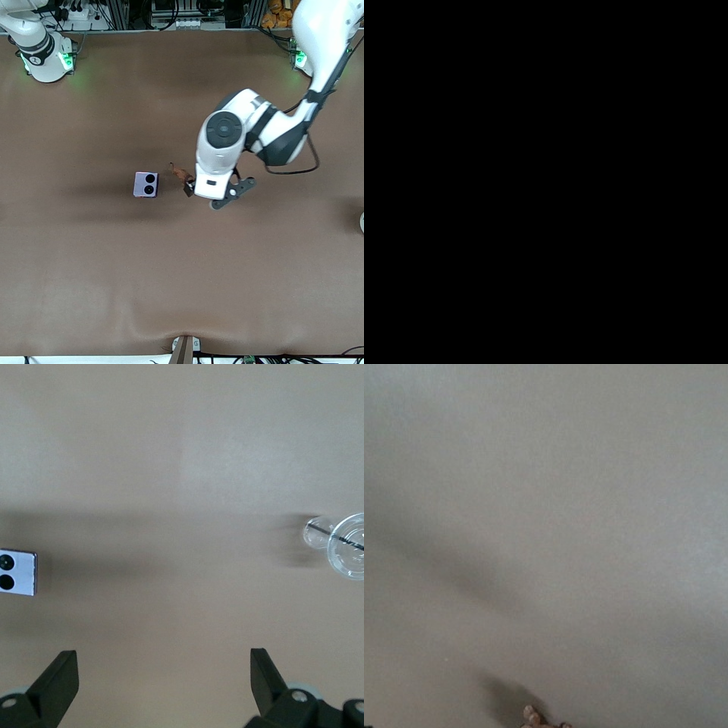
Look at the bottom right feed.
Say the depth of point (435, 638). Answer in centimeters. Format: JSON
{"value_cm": 30.5}

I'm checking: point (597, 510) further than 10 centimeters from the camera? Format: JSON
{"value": true}

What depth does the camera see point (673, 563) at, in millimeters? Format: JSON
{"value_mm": 297}

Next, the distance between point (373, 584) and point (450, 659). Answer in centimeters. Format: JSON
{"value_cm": 7.2}

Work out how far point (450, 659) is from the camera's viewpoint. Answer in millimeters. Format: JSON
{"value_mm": 307}

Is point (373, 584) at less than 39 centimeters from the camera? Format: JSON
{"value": true}

